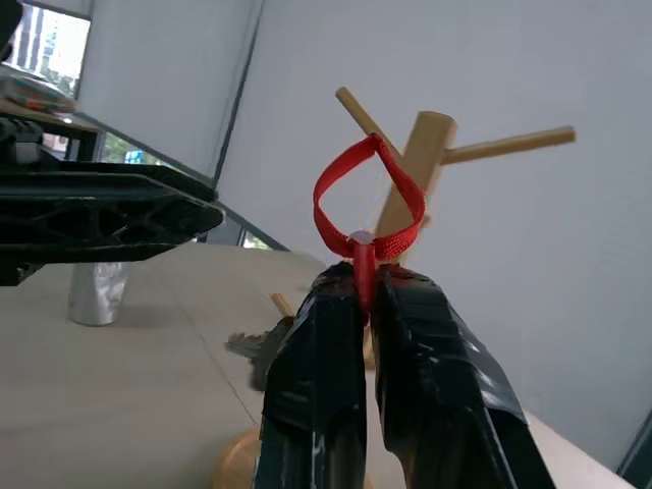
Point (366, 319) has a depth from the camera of 9 cm.
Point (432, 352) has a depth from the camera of 6 cm.
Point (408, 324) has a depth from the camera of 7 cm.
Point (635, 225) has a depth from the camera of 58 cm.
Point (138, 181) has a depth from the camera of 11 cm.
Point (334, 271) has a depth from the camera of 9 cm.
